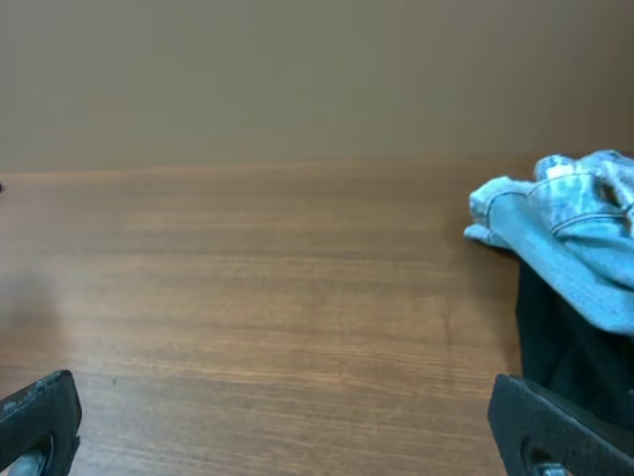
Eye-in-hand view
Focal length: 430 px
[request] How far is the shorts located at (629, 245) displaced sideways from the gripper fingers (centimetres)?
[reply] 20.8cm right.
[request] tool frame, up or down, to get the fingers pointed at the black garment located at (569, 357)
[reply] The gripper should go down.
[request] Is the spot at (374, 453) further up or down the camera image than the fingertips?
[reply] In the camera image, the spot at (374, 453) appears further down.
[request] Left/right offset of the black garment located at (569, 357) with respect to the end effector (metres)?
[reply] From here, 0.180m right.
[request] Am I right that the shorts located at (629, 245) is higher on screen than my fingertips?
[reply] Yes.
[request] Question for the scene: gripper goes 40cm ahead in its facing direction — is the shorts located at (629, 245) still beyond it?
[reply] no
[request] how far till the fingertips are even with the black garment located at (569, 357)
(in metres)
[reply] About 0.150m.
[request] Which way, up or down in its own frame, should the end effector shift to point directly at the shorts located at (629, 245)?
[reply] The gripper should go down.
